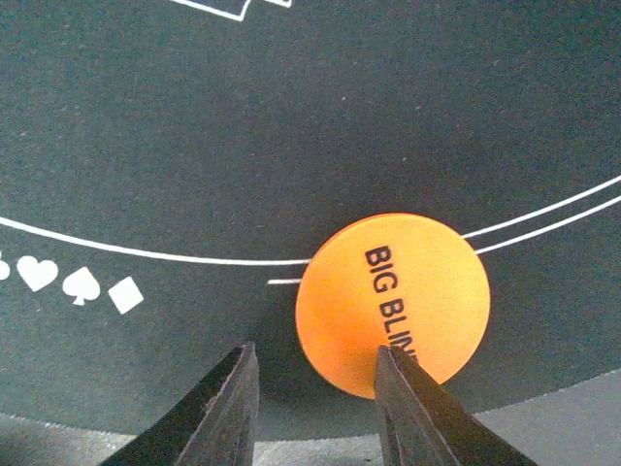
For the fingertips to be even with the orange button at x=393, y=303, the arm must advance 5 millimeters.
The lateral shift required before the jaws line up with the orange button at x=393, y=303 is 18 millimeters to the right.
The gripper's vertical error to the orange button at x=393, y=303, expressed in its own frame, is 16 millimeters up.
